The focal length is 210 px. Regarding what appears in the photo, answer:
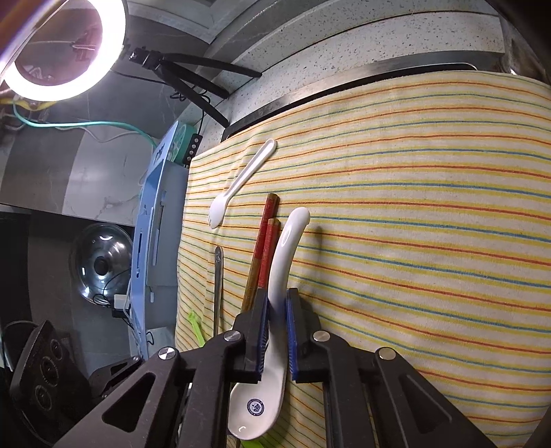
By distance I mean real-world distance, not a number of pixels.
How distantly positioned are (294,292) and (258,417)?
10.3 cm

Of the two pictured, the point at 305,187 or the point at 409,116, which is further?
the point at 305,187

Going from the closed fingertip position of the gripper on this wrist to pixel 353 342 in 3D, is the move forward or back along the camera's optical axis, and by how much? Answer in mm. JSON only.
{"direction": "back", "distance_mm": 36}

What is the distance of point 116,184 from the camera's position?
0.488 meters

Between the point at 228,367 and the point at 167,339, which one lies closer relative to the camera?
the point at 228,367

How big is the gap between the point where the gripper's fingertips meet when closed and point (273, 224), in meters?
0.048

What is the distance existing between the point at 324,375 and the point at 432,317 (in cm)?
5.1

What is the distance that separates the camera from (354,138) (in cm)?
10.7

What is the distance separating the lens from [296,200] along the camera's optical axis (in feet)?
0.443

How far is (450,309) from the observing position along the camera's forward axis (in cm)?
6.2

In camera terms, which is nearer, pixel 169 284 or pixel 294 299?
pixel 294 299

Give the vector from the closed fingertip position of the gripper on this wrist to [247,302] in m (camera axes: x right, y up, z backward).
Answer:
(-0.023, -0.011, -0.025)

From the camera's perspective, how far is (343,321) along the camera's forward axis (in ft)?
0.326

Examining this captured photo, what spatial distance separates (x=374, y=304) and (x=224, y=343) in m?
0.069

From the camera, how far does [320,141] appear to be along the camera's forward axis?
0.416 feet

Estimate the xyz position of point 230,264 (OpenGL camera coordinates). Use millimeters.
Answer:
(-40, -21, -181)

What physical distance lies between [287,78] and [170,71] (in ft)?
0.562

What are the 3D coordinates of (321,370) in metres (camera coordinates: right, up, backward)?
(0.016, -0.047, -0.065)

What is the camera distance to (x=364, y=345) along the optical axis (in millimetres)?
88

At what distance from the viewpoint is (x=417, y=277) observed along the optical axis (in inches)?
3.01

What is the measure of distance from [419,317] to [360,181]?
0.241ft

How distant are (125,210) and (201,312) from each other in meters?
0.510

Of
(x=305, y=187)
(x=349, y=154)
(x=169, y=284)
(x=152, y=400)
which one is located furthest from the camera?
(x=169, y=284)

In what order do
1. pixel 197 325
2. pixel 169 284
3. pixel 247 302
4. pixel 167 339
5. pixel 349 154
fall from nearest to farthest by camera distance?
pixel 349 154 < pixel 247 302 < pixel 197 325 < pixel 169 284 < pixel 167 339

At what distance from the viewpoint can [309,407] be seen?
0.102 meters

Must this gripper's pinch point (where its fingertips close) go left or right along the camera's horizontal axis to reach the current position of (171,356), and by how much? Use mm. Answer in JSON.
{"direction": "left", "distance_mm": 40}

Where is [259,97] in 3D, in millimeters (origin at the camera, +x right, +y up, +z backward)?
(-25, 207, -259)
